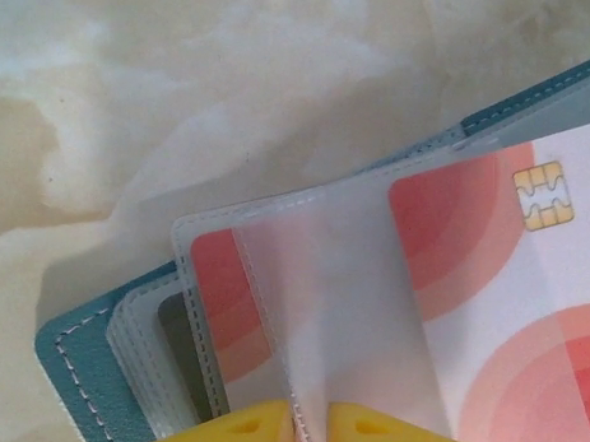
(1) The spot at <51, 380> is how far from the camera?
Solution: 8.7 cm
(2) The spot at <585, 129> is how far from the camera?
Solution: 8.8 cm
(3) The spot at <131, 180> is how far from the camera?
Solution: 9.7 cm
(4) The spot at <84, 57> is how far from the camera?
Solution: 9.5 cm
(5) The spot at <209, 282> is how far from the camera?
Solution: 9.1 cm
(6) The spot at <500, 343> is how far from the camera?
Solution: 9.0 cm
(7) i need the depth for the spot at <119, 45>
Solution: 9.8 cm
